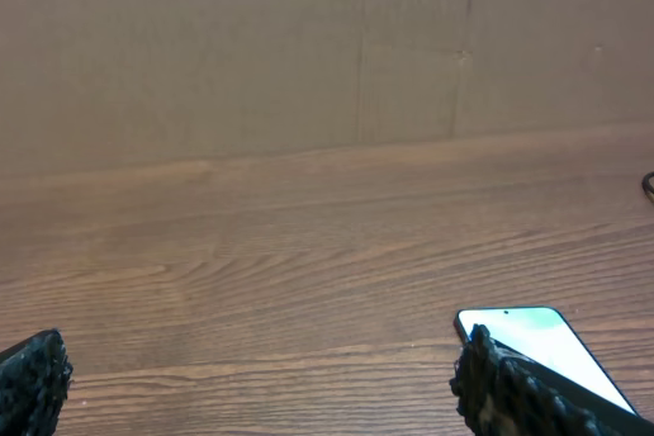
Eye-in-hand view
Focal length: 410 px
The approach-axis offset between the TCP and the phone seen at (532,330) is 5.9 inches.
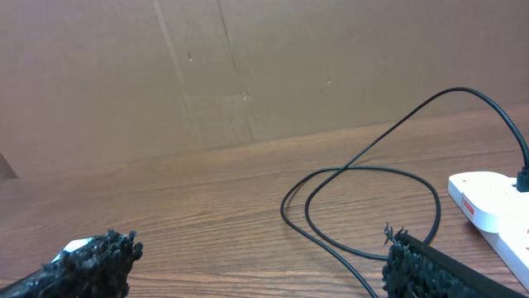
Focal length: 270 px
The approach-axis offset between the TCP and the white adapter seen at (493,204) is 5.8 inches.
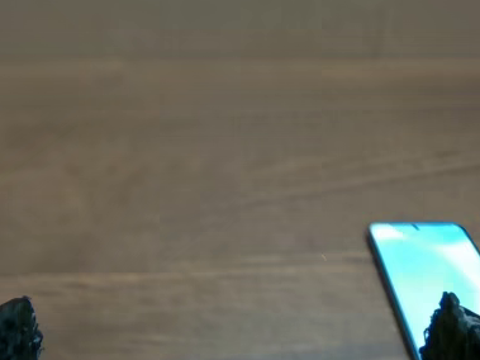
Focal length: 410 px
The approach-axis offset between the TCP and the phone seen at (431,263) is 6.2 inches.
